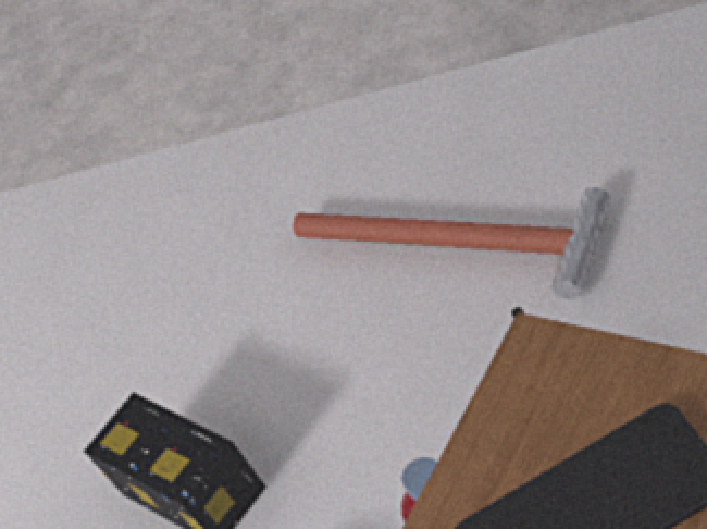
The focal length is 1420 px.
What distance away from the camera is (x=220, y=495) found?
46.83 inches

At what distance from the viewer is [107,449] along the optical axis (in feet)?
4.007

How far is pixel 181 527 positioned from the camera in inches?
48.66

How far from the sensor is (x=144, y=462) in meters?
1.198

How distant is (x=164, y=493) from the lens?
3.837 feet

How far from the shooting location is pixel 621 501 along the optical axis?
80.5 centimetres

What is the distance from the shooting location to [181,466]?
1181mm

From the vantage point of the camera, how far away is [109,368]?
139.1 centimetres

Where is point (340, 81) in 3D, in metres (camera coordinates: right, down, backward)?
(-0.024, -0.345, -2.723)

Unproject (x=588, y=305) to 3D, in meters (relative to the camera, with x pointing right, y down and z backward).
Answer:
(0.207, 0.036, -1.242)

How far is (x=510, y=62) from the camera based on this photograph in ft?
4.866
